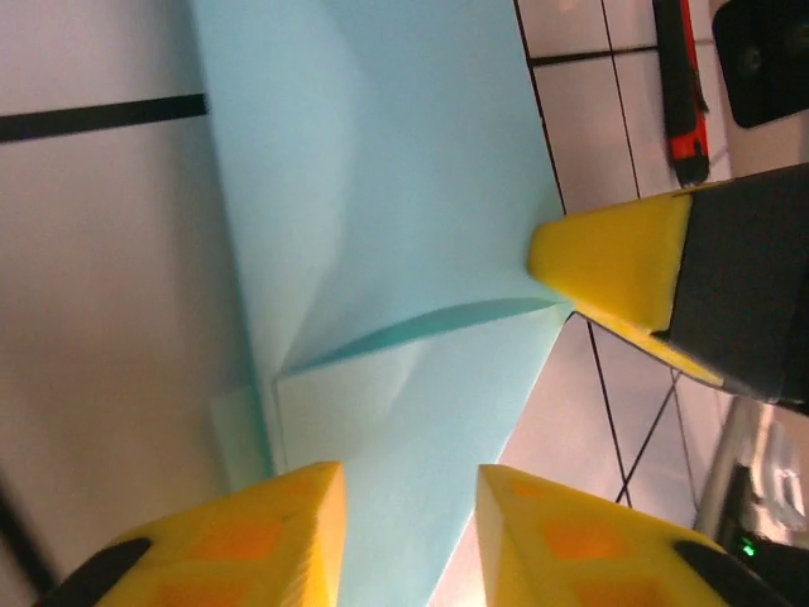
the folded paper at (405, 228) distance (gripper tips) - 0.07 metres
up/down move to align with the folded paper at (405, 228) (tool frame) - 0.03 metres up
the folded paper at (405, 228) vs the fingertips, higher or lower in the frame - higher
